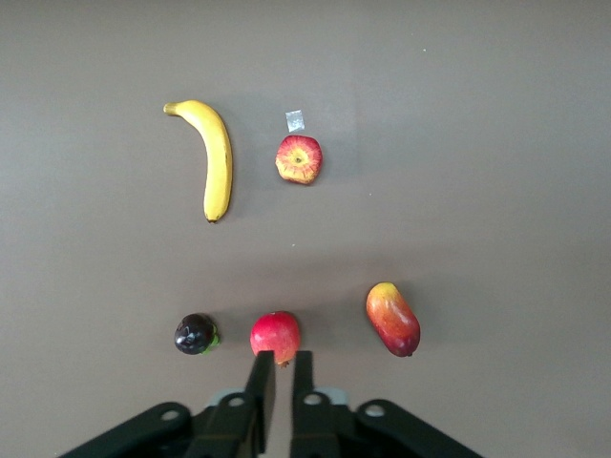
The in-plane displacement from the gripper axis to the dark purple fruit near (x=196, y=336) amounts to 161 millimeters left and 130 millimeters down.
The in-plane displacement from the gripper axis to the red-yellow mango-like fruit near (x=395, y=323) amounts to 138 millimeters right and 105 millimeters down.
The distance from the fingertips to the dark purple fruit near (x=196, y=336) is 439 millimeters.
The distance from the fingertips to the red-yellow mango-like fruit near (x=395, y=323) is 412 millimeters.
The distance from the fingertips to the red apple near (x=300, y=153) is 395 millimeters.
